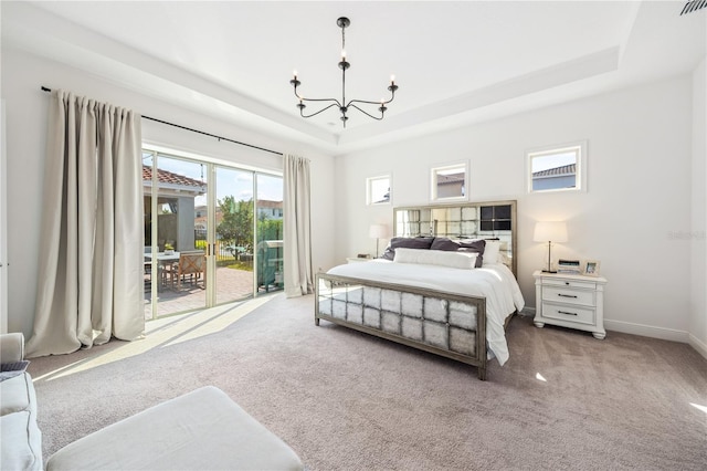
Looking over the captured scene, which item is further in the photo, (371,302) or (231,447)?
(371,302)

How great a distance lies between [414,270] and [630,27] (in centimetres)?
289

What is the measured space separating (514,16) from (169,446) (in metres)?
3.67

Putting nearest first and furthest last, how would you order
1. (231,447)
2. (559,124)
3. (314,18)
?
1. (231,447)
2. (314,18)
3. (559,124)

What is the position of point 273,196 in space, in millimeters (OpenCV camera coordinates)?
(-1500, -735, 5324)

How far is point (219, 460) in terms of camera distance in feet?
3.13

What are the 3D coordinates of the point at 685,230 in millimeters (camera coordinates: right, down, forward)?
(3602, -54, 3084)

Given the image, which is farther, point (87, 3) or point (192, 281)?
point (192, 281)

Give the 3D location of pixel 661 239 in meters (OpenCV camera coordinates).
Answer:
(3.46, 0.04, 3.20)

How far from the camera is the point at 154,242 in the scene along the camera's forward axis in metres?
3.87

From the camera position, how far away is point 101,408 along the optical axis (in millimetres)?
1983

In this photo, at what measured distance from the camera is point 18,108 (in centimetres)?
267

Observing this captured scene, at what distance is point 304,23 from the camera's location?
2.57m

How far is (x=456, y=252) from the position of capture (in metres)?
3.65

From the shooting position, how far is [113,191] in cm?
314

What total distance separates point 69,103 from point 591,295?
5934 millimetres

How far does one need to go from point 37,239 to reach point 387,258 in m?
4.04

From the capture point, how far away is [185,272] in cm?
424

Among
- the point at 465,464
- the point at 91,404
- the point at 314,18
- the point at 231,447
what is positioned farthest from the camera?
the point at 314,18

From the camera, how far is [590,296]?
3248 mm

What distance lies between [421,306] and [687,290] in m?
2.98

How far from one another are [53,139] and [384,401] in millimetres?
3886
